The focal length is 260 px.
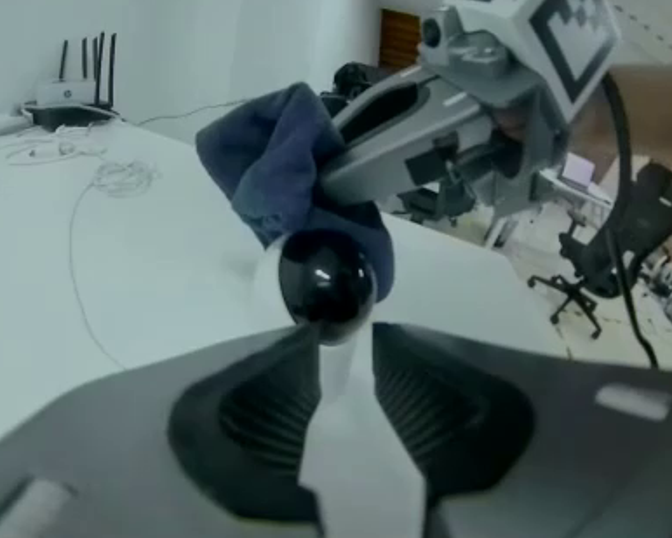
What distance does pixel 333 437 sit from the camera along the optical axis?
0.164 metres

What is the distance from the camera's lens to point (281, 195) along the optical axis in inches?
4.09

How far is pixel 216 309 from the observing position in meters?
0.215

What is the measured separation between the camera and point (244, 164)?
0.115m

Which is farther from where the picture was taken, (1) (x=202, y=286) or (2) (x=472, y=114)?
(1) (x=202, y=286)

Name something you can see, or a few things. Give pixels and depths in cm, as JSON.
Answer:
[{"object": "bunched cloth", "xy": [272, 161], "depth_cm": 9.9}, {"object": "glossy black ball", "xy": [328, 275], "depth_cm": 12.0}]

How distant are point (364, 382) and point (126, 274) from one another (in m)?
0.223

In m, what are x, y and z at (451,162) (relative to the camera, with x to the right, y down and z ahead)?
(0.056, -0.049, 0.112)

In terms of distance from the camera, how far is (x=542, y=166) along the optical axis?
0.104 metres

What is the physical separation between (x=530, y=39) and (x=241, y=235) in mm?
307

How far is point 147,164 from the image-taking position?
36.4cm

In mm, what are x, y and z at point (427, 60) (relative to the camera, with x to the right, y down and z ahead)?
(56, -119, 117)

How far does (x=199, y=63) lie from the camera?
76.4 centimetres

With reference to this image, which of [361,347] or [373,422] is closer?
[373,422]

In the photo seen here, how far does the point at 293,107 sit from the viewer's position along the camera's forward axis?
95mm

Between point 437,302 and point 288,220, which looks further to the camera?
point 437,302

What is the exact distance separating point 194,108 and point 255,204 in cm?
109.7

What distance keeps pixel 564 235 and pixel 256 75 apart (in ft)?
7.006
